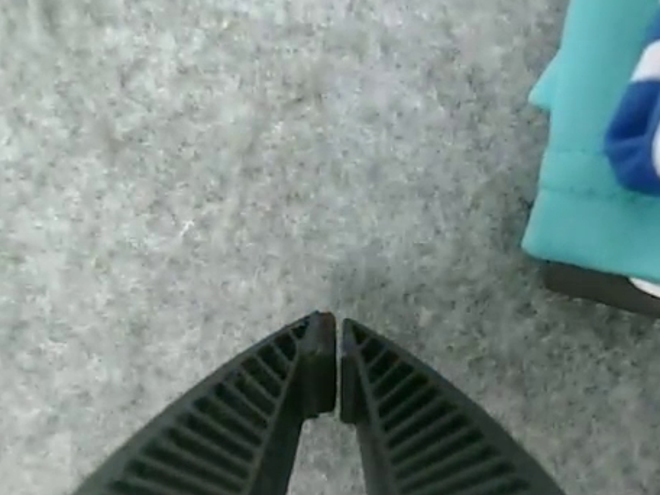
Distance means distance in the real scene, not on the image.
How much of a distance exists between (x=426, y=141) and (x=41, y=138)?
0.269ft

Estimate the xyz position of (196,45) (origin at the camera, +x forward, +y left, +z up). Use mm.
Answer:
(143, 29, 44)

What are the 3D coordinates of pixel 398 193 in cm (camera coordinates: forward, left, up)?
(14.0, -1.5, 1.2)

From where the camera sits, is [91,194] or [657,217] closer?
[657,217]

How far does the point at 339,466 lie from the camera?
13.7 centimetres

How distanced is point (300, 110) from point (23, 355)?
0.076 metres

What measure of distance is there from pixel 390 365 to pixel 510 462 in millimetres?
31

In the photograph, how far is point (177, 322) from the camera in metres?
0.140

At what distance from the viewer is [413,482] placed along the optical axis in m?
0.088

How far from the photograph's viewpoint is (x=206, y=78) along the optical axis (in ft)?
0.469

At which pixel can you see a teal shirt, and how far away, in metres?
(614, 217), 0.088 metres

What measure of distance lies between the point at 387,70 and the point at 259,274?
5.2 cm

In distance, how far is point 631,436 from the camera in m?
0.135

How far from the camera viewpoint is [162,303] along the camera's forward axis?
14.0cm

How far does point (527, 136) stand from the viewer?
0.456 feet

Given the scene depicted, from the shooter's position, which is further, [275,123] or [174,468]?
[275,123]

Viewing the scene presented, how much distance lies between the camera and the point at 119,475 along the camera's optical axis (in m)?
0.088
